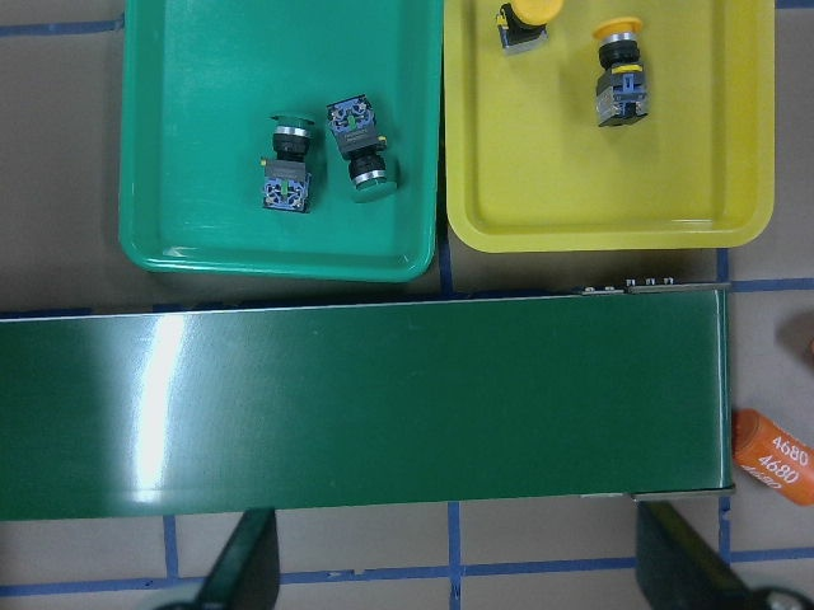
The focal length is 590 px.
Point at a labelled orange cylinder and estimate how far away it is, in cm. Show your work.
Location: (770, 454)
Endpoints: (759, 479), (789, 435)
Apparent size = sqrt((789 - 759)^2 + (479 - 435)^2) = 53 px
Real size ≈ 4.4 cm
Distance = focal length * real size / apparent size = 590 * 4.4 / 53 = 49.0 cm
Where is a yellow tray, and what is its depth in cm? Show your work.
Location: (541, 181)
Endpoints: (447, 125), (773, 125)
Apparent size = 773 - 447 = 326 px
Real size ≈ 26.0 cm
Distance = focal length * real size / apparent size = 590 * 26.0 / 326 = 47.1 cm
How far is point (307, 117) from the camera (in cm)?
46.0
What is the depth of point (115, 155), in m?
0.49
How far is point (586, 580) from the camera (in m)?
0.52
